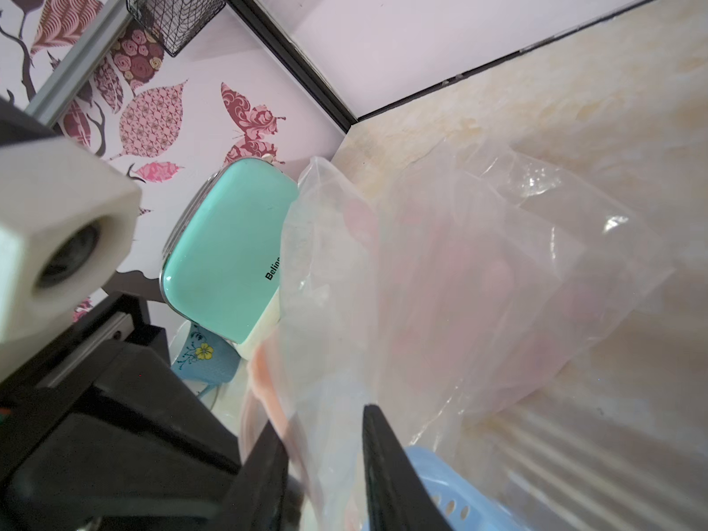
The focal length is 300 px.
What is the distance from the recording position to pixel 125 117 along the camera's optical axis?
0.482 meters

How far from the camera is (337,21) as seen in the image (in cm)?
51.6

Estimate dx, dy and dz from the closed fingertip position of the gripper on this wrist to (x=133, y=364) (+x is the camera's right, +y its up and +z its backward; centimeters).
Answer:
(-7.4, 1.3, -0.8)

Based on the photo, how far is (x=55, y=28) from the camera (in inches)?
16.19

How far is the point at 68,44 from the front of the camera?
0.423 metres

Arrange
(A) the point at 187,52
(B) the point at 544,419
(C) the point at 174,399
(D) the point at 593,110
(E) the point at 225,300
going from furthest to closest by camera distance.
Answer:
(A) the point at 187,52, (E) the point at 225,300, (D) the point at 593,110, (B) the point at 544,419, (C) the point at 174,399

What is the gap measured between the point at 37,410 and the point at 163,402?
3.4 cm

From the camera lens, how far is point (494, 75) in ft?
1.328

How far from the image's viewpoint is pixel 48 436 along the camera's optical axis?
3.15 inches

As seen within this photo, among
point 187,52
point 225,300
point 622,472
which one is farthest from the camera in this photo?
point 187,52

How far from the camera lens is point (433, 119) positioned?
45.7 centimetres

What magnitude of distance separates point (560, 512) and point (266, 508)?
18.6 centimetres

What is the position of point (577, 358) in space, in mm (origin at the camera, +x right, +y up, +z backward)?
(139, -54, -204)

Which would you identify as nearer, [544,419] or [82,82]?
[544,419]

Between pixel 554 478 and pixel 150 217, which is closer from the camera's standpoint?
pixel 554 478

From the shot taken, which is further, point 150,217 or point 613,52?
point 150,217

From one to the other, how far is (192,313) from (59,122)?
0.380m

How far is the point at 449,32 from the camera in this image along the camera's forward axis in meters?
0.447

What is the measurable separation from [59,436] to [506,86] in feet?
1.553

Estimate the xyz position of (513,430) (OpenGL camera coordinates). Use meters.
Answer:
(0.101, -0.099, -0.207)

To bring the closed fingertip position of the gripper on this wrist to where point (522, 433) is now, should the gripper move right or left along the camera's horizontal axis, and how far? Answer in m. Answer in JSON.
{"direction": "right", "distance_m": 0.114}

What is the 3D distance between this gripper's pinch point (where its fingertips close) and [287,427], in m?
0.017

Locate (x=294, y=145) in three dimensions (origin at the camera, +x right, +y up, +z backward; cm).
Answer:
(-14.0, 25.8, -66.8)

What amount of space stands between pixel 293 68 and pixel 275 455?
0.709 meters

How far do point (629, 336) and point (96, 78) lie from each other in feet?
2.390

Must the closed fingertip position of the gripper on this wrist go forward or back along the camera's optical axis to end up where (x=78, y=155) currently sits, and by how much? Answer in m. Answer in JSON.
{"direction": "back", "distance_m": 0.039}

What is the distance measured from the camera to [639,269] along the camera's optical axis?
20.5 centimetres
